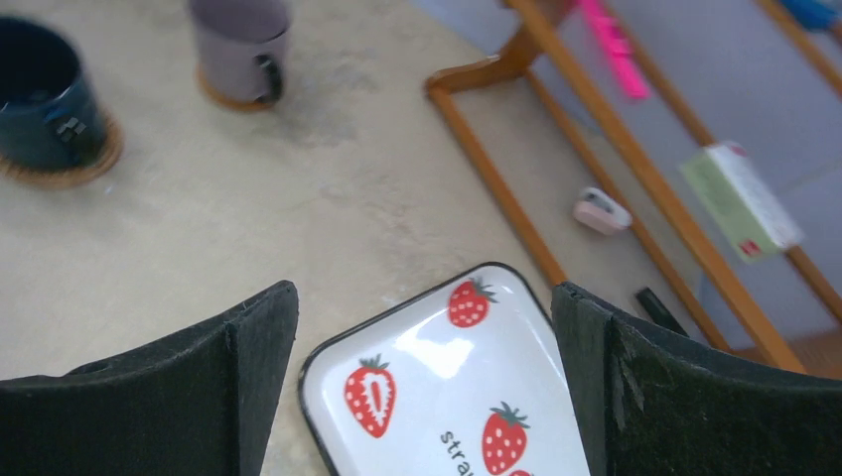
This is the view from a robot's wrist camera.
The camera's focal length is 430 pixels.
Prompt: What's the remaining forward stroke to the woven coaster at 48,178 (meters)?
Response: Still 0.185 m.

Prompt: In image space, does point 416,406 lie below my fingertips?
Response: Yes.

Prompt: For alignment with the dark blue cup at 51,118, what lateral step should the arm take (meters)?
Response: My estimate is 0.273 m left.

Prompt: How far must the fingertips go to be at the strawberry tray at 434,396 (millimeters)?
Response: Roughly 281 mm.

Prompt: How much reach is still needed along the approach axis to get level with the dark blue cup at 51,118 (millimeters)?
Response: Approximately 184 mm.

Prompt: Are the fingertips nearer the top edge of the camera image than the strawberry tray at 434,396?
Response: Yes.

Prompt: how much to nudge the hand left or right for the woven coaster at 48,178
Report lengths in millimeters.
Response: I'd say 318 mm left.

